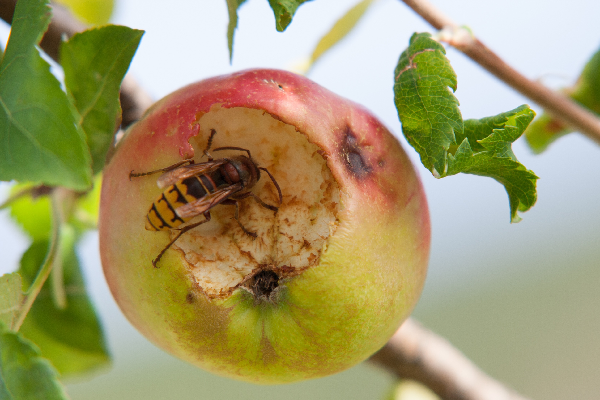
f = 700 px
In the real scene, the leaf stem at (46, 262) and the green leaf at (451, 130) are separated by four inches, point to point.
